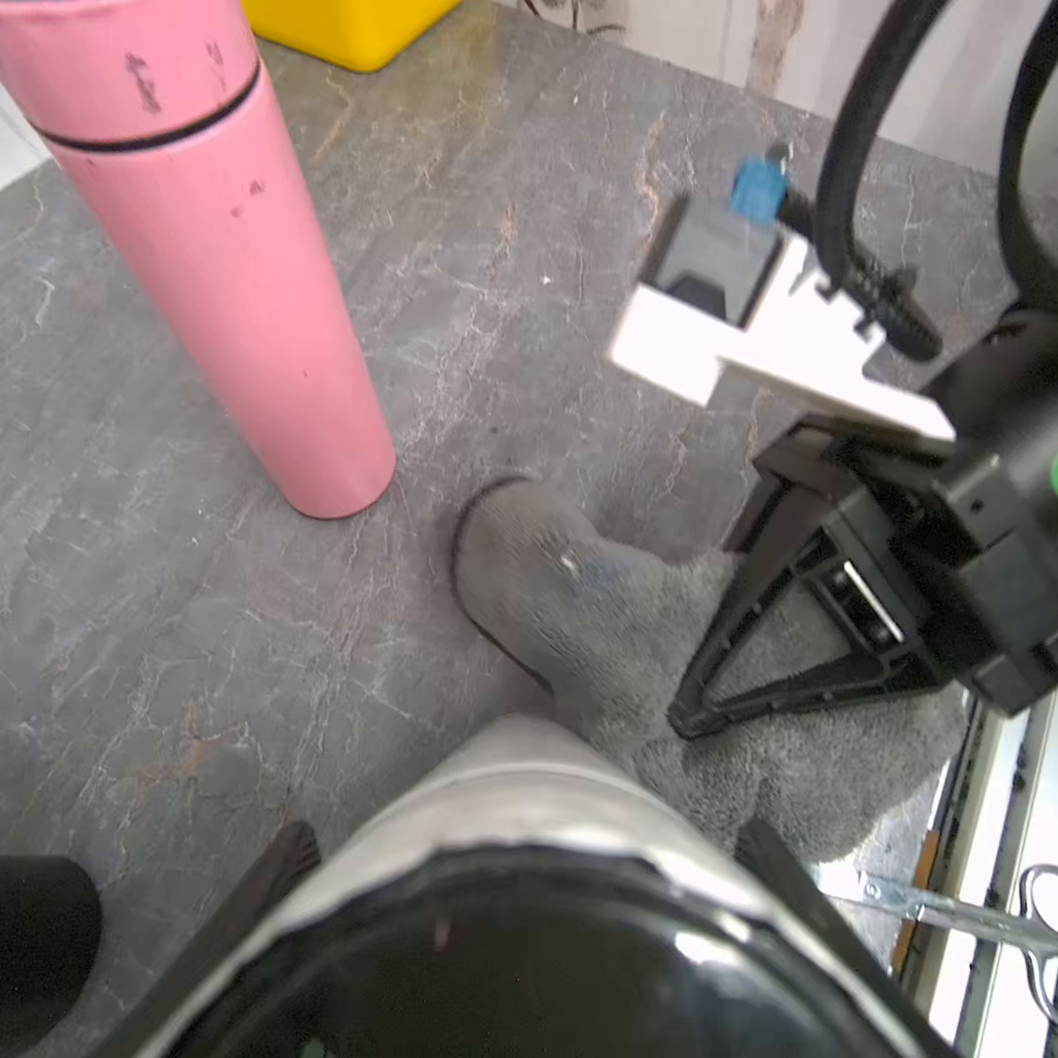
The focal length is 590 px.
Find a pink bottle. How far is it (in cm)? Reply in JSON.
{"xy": [140, 85], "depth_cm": 14.1}
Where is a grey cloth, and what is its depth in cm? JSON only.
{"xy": [599, 614], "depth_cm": 18.5}
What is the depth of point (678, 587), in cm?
18.0
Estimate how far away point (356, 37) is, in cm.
49.0
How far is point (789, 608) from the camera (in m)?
0.18
